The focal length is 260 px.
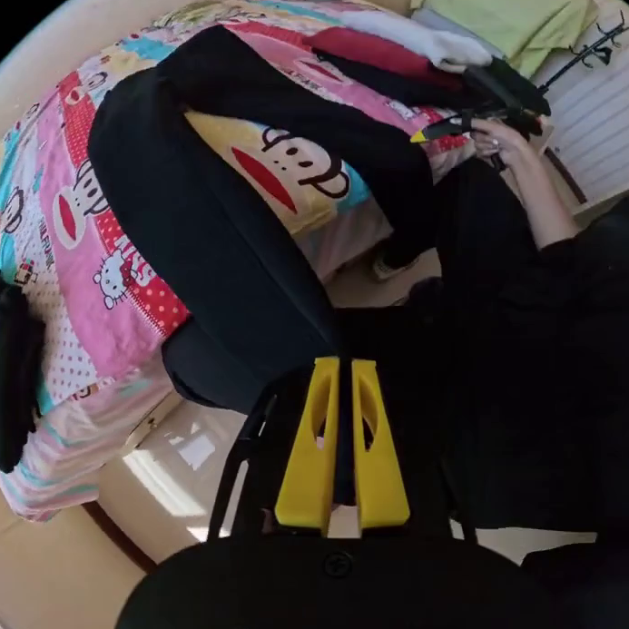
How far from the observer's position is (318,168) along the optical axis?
0.387m

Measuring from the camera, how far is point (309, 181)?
38.1 centimetres

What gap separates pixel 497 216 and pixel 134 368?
694mm

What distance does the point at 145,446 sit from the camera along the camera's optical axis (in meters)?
0.807

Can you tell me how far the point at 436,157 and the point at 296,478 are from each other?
0.591 m

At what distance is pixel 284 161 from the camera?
0.385 m

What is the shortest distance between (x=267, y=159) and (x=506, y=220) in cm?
45.1

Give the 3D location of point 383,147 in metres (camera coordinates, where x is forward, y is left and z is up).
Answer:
(0.384, -0.104, 0.288)

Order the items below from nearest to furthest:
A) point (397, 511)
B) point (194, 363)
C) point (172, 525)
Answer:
point (397, 511) → point (194, 363) → point (172, 525)

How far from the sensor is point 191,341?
0.329 m

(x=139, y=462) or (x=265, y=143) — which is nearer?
(x=265, y=143)

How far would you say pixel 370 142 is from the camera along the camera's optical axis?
0.380 metres

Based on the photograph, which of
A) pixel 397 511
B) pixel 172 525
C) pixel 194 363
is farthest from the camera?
pixel 172 525

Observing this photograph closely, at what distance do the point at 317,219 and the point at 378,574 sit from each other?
0.415 metres

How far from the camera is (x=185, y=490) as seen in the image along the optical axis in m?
0.792

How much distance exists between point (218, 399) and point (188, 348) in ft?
0.270

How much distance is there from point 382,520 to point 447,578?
0.077 ft

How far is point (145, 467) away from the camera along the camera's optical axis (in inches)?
31.26

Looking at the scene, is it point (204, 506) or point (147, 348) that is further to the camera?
point (204, 506)

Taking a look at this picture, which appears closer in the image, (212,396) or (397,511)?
(397,511)

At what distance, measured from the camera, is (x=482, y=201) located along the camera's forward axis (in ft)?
1.470

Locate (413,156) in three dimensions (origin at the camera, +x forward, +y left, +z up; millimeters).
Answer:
(397, -162, 290)

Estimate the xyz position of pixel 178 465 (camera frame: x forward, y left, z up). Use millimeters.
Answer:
(808, 552, -544)
